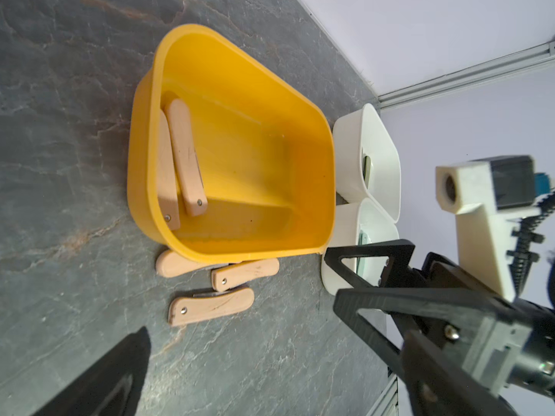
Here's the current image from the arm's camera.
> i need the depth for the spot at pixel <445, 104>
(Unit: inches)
28.1 inches.
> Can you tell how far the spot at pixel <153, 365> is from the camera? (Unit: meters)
0.214 meters.
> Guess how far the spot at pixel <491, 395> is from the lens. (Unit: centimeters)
6.9 centimeters.
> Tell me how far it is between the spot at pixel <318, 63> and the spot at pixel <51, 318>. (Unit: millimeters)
484 millimeters.
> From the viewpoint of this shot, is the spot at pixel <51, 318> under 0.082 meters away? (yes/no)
No.
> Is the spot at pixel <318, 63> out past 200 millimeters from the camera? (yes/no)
Yes.
